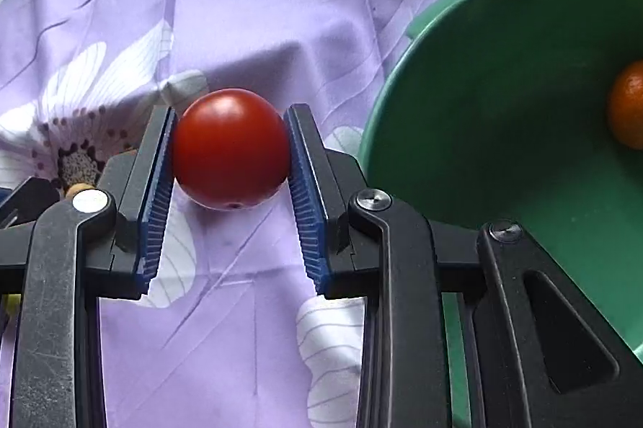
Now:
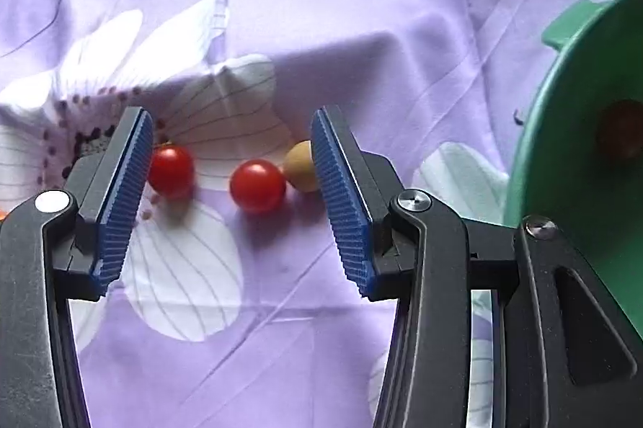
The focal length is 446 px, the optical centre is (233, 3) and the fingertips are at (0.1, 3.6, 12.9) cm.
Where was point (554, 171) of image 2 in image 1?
[445, 145]
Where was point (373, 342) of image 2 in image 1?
[301, 295]
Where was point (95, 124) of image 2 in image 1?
[72, 140]
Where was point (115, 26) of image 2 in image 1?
[85, 57]
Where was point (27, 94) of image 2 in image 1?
[15, 122]
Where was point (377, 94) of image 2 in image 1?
[287, 93]
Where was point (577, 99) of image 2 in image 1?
[448, 80]
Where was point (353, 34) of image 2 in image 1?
[268, 45]
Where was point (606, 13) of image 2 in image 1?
[463, 3]
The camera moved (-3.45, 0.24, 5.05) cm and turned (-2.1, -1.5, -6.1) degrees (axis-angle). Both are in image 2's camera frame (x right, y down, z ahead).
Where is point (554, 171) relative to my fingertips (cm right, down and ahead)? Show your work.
In image 1: (445, 145)
Lens distortion: too large to triangulate
Depth ≈ 12.7 cm
Right of the camera ≈ 12.1 cm
Down from the camera ≈ 6.3 cm
Offset = (right, down, depth) − fingertips = (12.1, 6.3, 12.7) − (0.1, 3.6, 12.9) = (12.0, 2.7, -0.2) cm
Between the fingers? no
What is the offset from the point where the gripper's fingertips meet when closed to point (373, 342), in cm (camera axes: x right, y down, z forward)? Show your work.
In image 1: (301, 295)
Lens distortion: too large to triangulate
Depth ≈ 13.2 cm
Right of the camera ≈ 5.6 cm
Down from the camera ≈ 13.4 cm
Offset = (right, down, depth) − fingertips = (5.6, 13.4, 13.2) − (0.1, 3.6, 12.9) = (5.5, 9.8, 0.3) cm
Between the fingers? no
